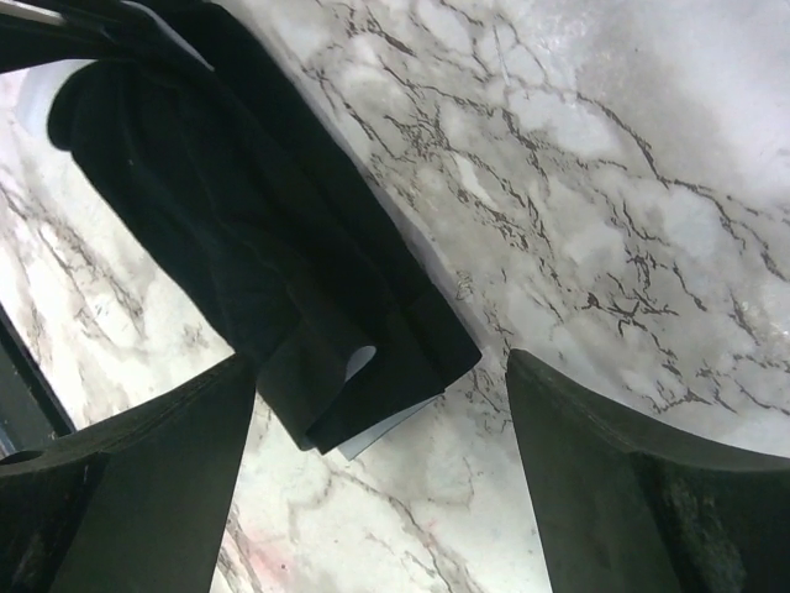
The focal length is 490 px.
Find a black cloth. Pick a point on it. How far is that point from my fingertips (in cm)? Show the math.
Where the fingertips would meet: pixel (378, 363), depth: about 14.9 cm
Black cloth: pixel (217, 166), depth: about 16.9 cm
Forward = object depth - fingertip depth = 16.9 - 14.9 = 2.0 cm
Right of the fingertips: about -5.7 cm
Down from the fingertips: about -6.6 cm
Straight-line distance = sqrt(forward^2 + right^2 + down^2) = sqrt(2.0^2 + (-5.7)^2 + (-6.6)^2) = 8.9 cm
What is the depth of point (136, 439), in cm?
8.4
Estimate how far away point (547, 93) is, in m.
0.145
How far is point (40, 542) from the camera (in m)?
0.062
